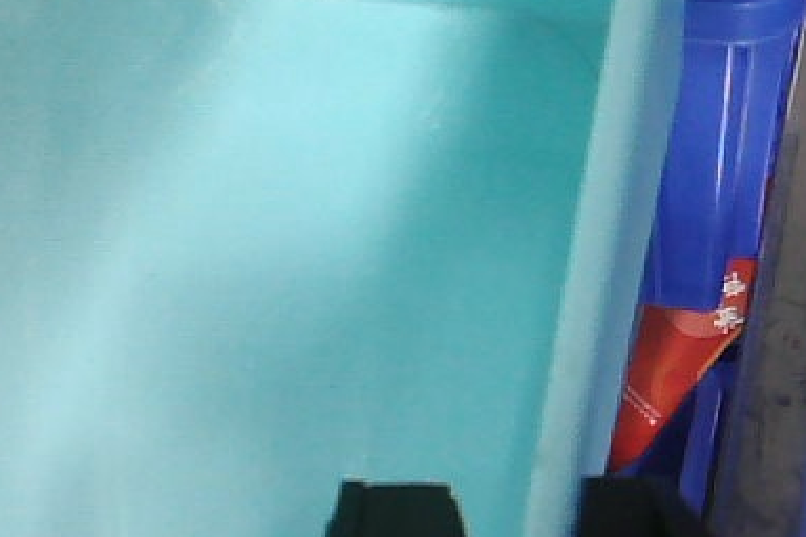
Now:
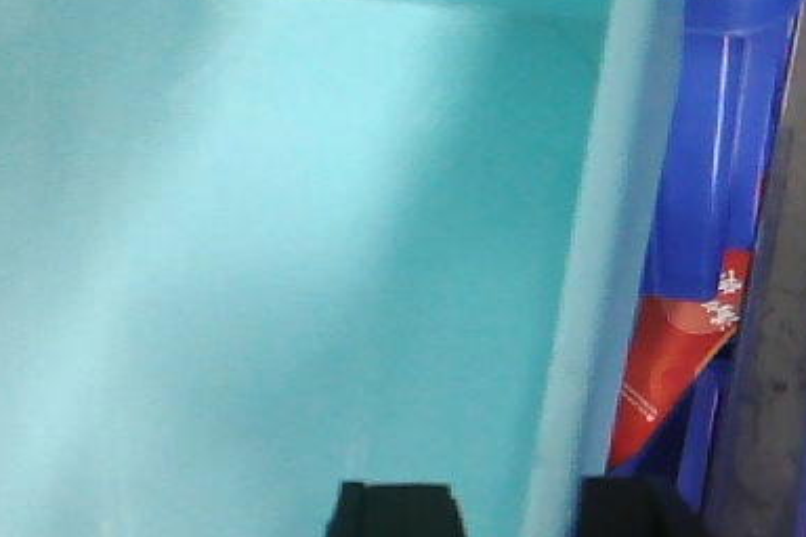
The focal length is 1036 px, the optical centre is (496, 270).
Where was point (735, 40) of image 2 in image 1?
[739, 51]
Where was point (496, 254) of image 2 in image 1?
[492, 279]
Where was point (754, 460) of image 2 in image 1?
[757, 475]
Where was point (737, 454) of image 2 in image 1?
[740, 469]
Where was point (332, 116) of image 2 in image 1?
[324, 135]
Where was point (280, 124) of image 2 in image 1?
[270, 144]
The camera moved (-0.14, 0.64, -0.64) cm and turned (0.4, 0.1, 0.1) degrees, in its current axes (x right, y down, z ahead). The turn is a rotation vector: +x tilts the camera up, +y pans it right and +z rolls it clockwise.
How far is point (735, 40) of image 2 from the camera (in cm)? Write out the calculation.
Match in image 1: (739, 51)
Lens distortion: small
Without the rotation = (739, 51) rotated by (-0.4, -0.1, -0.1) degrees = (736, 58)
Parallax in y = 58 - 40 = 18 px
Pixels from centre = 58 - 270 = -212 px
Depth = (focal length * move down - pixels from centre * move ahead) / parallax = (1036 * 0.64 - (-212) * (-0.64)) / 18 = (663.04 - 135.68) / 18 = 527.36 / 18 = 29.3 cm
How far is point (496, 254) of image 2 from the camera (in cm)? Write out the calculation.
Match in image 1: (492, 279)
Lens distortion: small
Without the rotation = (492, 279) rotated by (-0.4, -0.1, -0.1) degrees = (490, 286)
Parallax in y = 286 - 254 = 32 px
Pixels from centre = 286 - 270 = 16 px
Depth = (focal length * move down - pixels from centre * move ahead) / parallax = (1036 * 0.64 - 16 * (-0.64)) / 32 = (663.04 - (-10.24)) / 32 = 673.28 / 32 = 21.0 cm
